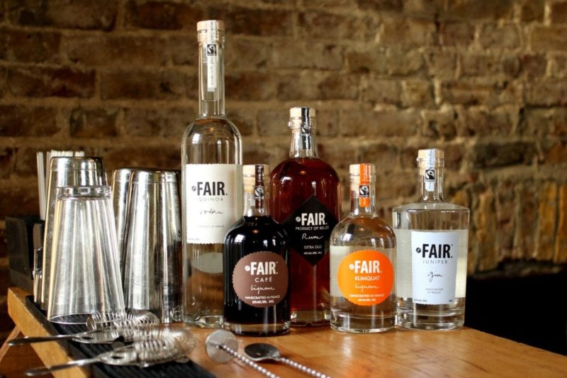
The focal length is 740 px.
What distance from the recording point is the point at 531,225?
7.48 feet

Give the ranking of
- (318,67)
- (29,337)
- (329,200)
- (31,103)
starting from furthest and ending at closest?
(318,67)
(31,103)
(329,200)
(29,337)

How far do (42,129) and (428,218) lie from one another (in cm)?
105

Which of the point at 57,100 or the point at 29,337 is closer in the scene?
the point at 29,337

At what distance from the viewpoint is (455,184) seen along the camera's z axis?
2182mm

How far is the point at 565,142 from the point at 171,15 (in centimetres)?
130

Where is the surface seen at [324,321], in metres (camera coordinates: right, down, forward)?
(0.06, 0.18, 0.99)

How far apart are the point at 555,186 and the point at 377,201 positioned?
2.02 feet

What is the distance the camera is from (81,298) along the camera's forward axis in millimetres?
944

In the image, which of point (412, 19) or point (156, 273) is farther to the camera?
point (412, 19)

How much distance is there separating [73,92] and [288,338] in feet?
3.37

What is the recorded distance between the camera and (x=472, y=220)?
221 cm

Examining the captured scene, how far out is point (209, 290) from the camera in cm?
97

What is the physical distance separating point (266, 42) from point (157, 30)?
29 centimetres

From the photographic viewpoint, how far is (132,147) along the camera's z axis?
178 cm

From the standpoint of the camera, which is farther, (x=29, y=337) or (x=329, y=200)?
(x=329, y=200)

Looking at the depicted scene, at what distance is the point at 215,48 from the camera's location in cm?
97

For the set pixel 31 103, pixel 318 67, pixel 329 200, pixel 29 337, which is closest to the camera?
pixel 29 337

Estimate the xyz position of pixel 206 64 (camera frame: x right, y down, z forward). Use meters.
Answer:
(-0.10, -0.16, 0.98)

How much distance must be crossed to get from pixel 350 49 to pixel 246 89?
34 centimetres

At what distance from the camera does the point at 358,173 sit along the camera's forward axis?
917 millimetres

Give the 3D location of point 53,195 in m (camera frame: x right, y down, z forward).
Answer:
(-0.32, 0.01, 1.05)

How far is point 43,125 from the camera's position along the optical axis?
1.69m
